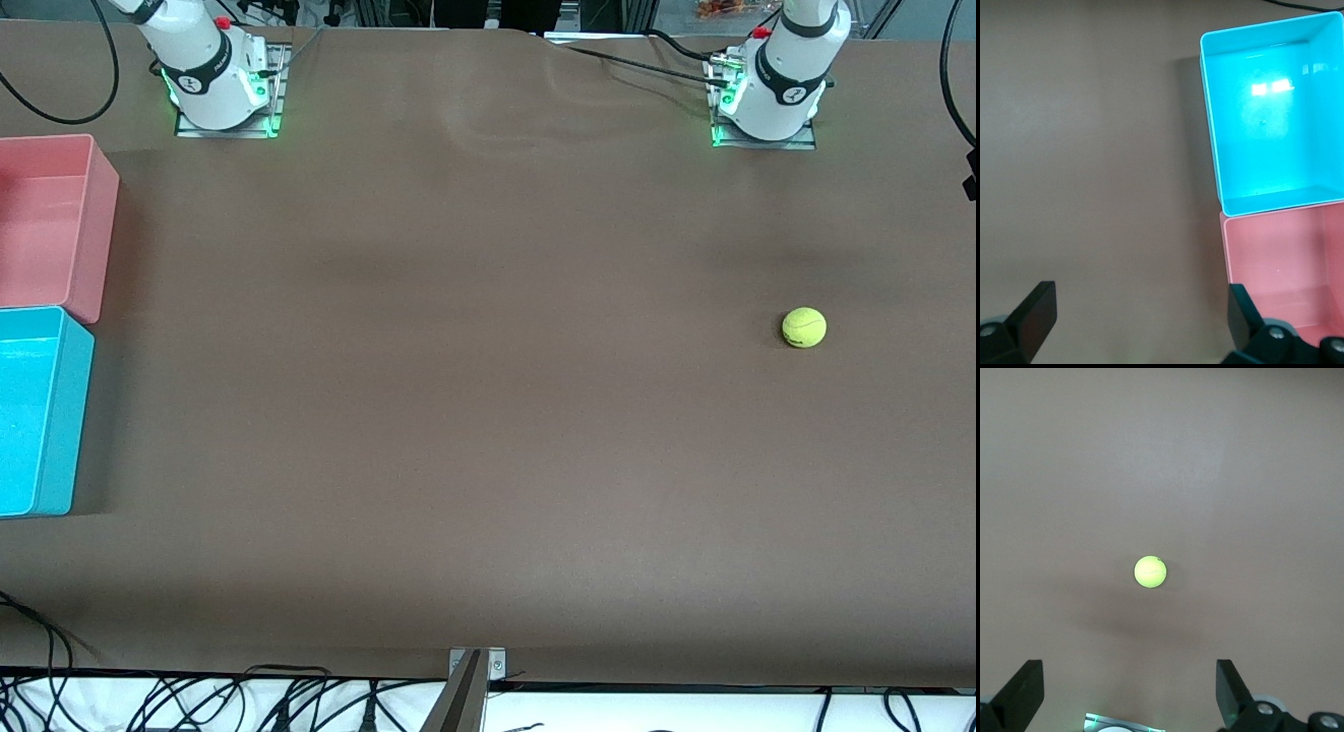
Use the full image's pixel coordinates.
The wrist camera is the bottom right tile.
### So is the ball near 1151,572 further from the camera than 100 cm, would you say? (Y/N)
N

### Give me the range from the camera to the spot at 1219,432. Round it. Answer in a sentence.
It's roughly 60 cm from the lens.

### What's the depth to the spot at 1112,442? Round it. Tell me briefly.
Approximately 61 cm.

